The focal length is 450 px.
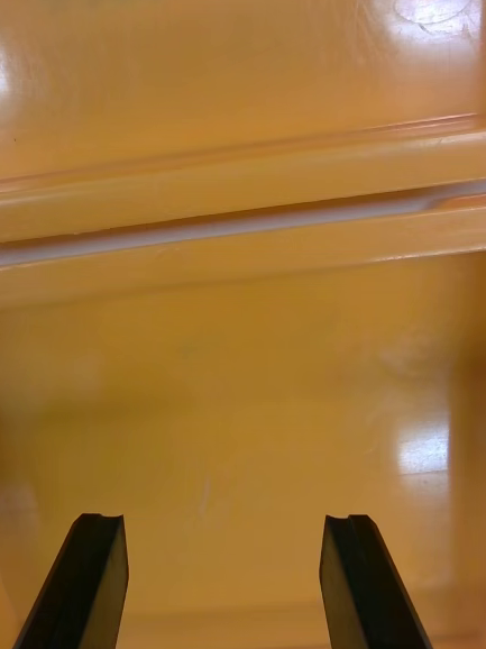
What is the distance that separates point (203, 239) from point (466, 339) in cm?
15.4

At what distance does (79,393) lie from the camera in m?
0.226

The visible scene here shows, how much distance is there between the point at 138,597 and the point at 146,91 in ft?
0.943

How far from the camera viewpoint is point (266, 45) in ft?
0.571

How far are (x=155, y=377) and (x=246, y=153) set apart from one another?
0.381 feet

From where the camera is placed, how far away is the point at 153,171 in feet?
0.429

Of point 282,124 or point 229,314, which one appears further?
point 229,314

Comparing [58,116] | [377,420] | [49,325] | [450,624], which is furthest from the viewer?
[450,624]

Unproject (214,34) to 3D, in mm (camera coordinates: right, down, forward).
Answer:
(-11, -116, 172)

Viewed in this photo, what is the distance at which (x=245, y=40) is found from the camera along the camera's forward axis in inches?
6.81

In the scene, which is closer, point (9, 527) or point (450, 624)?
point (9, 527)

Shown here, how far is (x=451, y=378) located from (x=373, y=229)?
12.8 centimetres

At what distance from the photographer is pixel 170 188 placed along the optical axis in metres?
0.132

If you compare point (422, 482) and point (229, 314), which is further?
point (422, 482)

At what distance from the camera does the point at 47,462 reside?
0.240 meters

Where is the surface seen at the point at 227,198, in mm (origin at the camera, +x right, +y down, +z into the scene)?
(-5, -38, 134)

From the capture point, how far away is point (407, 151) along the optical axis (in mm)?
130

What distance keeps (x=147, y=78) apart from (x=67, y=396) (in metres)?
0.156

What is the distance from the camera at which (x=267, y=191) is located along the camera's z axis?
0.133 m

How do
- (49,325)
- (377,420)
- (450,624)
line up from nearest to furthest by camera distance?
(49,325) < (377,420) < (450,624)

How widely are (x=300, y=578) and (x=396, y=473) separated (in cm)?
9.3

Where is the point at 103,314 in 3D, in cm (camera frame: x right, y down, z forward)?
(-6.7, -0.5, 21.1)

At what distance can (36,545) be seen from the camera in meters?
0.261
